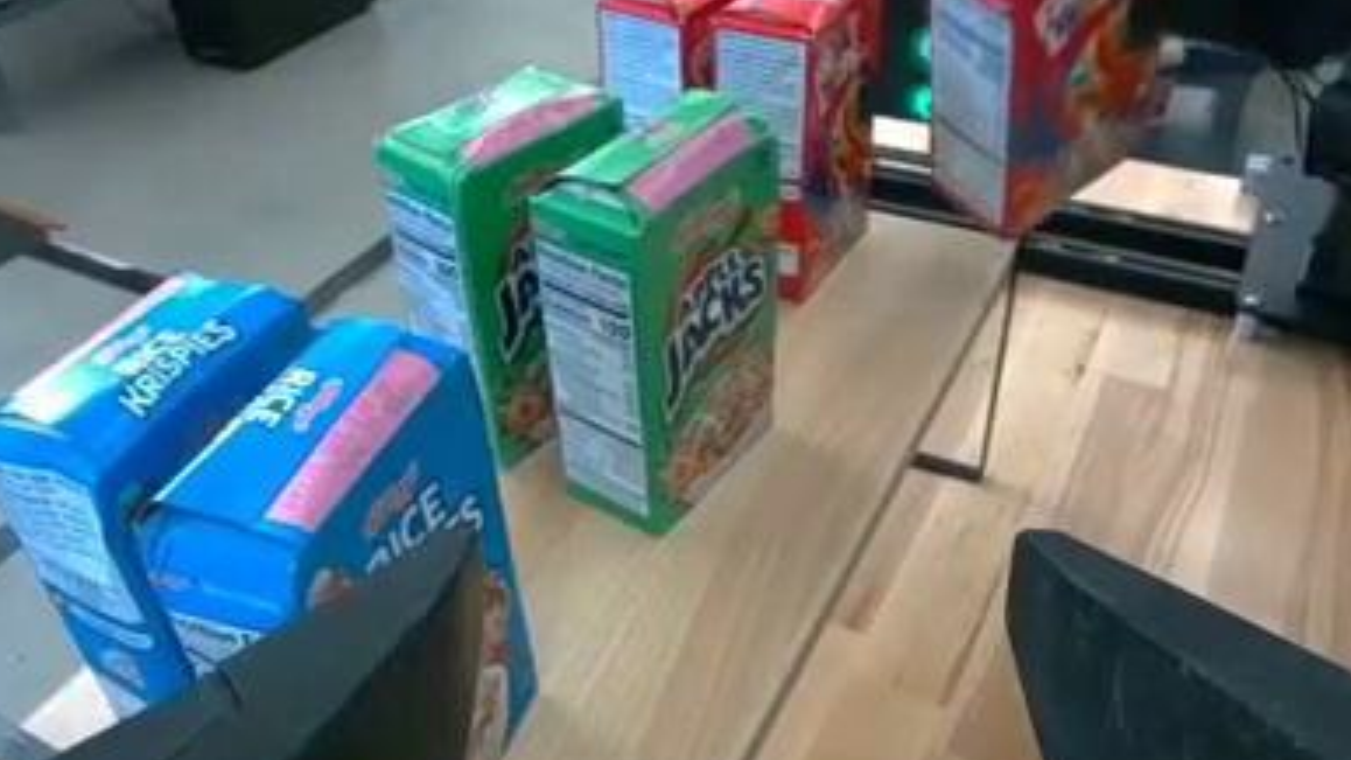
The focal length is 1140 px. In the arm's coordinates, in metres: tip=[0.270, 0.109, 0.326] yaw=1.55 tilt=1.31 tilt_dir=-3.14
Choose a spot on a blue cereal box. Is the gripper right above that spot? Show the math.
Blue cereal box: at (110, 418)
Going straight down, the gripper lands: below the image
Gap right in the image ≈ -0.134 m
Gap up in the image ≈ 0.116 m
Image right, in the arm's axes = (cos(yaw), sin(yaw)) = (cos(1.55), sin(1.55)) = (0.021, 1.000)
Image up, in the arm's axes = (-sin(yaw), cos(yaw)) = (-1.000, 0.021)
Move = gap right * image right + gap up * image up = -0.134 * (0.021, 1.000) + 0.116 * (-1.000, 0.021) = (-0.119, -0.132) m
Goal = tip + move = (0.270, 0.109) + (-0.119, -0.132) = (0.151, -0.023) m
Length of the move = sqrt((-0.119)^2 + (-0.132)^2) = 0.178 m
Lined up (within 0.02 m)? 0.178 >= 0.02, so no
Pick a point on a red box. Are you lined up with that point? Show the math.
Red box: at (803, 26)
Going straight down, the gripper lands: below the image
Gap right in the image ≈ 0.036 m
Gap up in the image ≈ 0.335 m
Image right, in the arm's axes = (cos(yaw), sin(yaw)) = (cos(1.55), sin(1.55)) = (0.021, 1.000)
Image up, in the arm's axes = (-sin(yaw), cos(yaw)) = (-1.000, 0.021)
Move = gap right * image right + gap up * image up = 0.036 * (0.021, 1.000) + 0.335 * (-1.000, 0.021) = (-0.334, 0.043) m
Goal = tip + move = (0.270, 0.109) + (-0.334, 0.043) = (-0.064, 0.152) m
Length of the move = sqrt((-0.334)^2 + 0.043^2) = 0.337 m
Lined up (within 0.02 m)? 0.337 >= 0.02, so no
